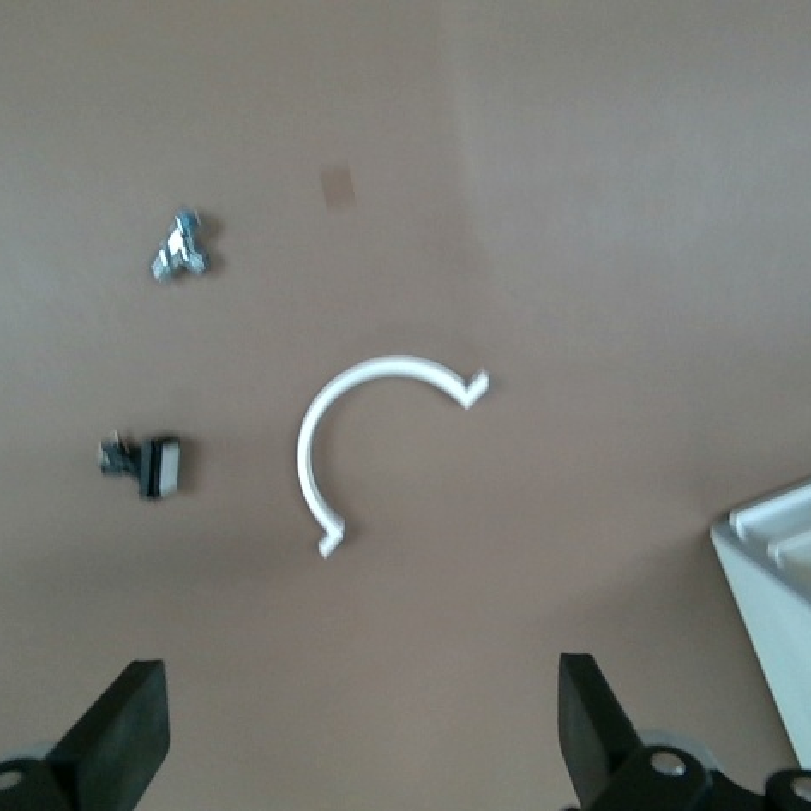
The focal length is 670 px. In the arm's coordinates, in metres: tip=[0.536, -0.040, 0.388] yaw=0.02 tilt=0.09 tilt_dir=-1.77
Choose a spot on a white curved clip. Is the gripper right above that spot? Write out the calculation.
White curved clip: at (431, 372)
Going straight down, the gripper lands at: (405, 409)
Offset right in the image: about 0.023 m
Offset up in the image: about 0.032 m
Image right, in the arm's axes = (cos(yaw), sin(yaw)) = (cos(0.02), sin(0.02)) = (1.000, 0.020)
Image up, in the arm's axes = (-sin(yaw), cos(yaw)) = (-0.020, 1.000)
Move = offset right * image right + offset up * image up = 0.023 * (1.000, 0.020) + 0.032 * (-0.020, 1.000) = (0.022, 0.032) m
Target = tip + move = (0.536, -0.040) + (0.022, 0.032) = (0.558, -0.008) m
Length of the move = sqrt(0.022^2 + 0.032^2) = 0.039 m
Lined up (within 0.02 m)? 0.039 >= 0.02, so no
